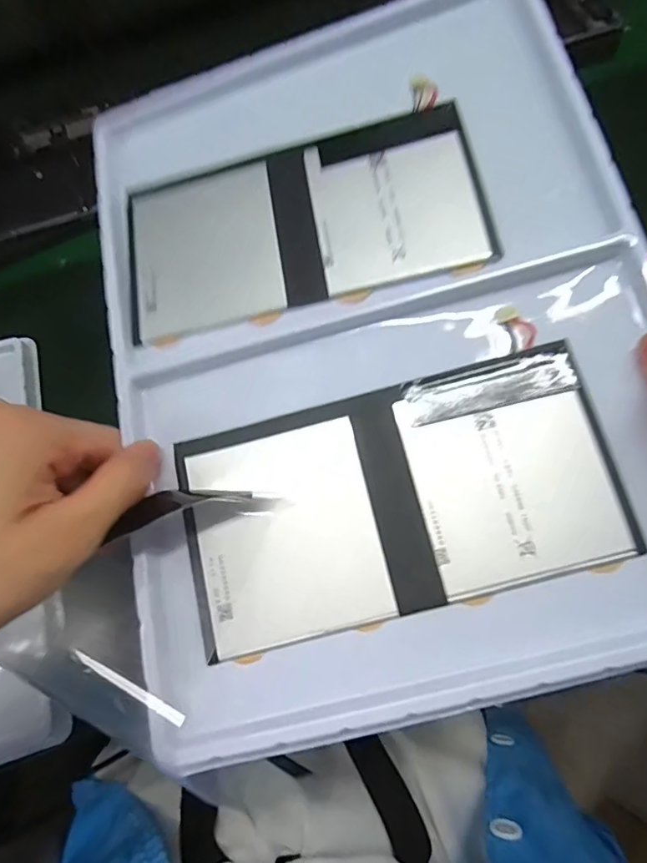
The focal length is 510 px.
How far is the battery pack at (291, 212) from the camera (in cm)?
24.8
